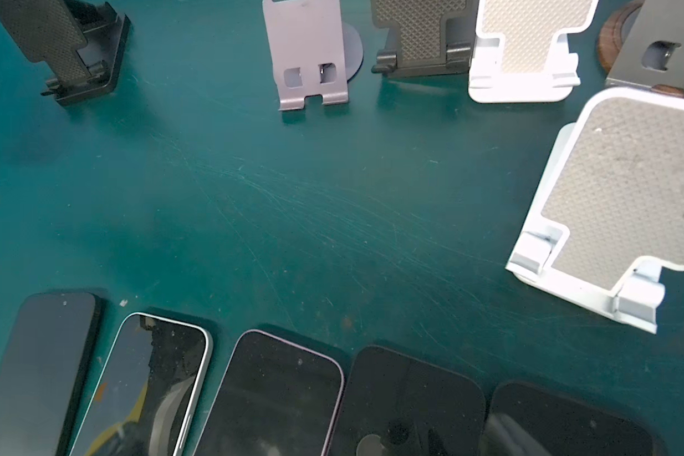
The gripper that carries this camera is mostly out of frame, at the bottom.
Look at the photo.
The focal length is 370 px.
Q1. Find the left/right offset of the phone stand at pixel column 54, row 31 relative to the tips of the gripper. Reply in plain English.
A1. 9.2 inches left to line up with the phone stand.

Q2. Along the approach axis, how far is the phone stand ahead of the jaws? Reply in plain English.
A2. About 13.0 inches along the axis.

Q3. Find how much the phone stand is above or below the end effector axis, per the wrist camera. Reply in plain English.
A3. 3.2 inches up in the wrist view.

